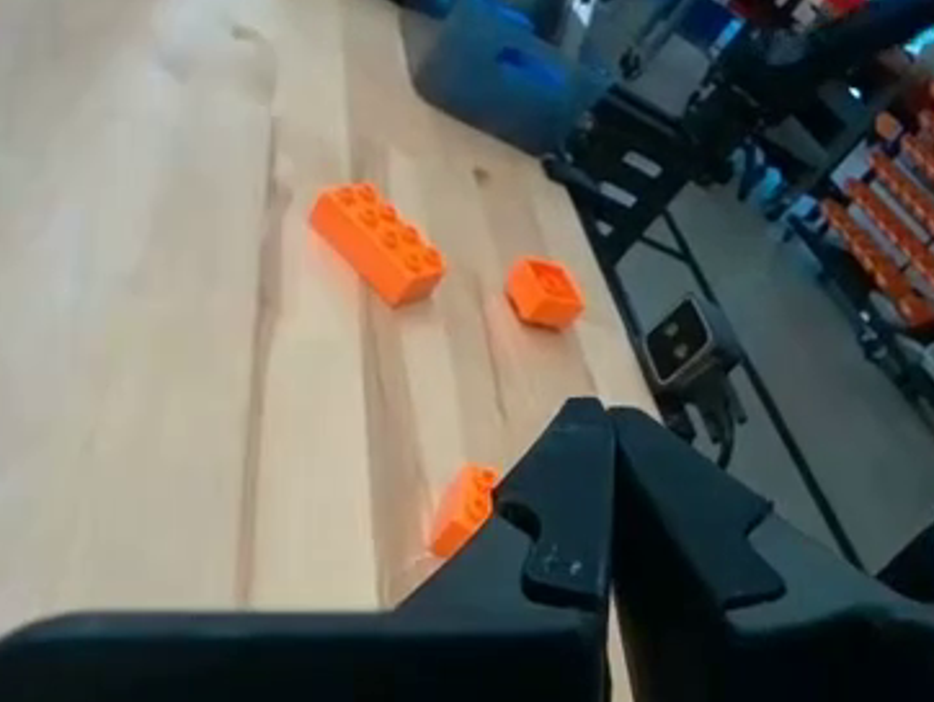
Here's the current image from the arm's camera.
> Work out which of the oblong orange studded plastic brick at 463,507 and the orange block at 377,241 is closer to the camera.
The oblong orange studded plastic brick.
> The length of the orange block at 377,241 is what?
7.0 cm.
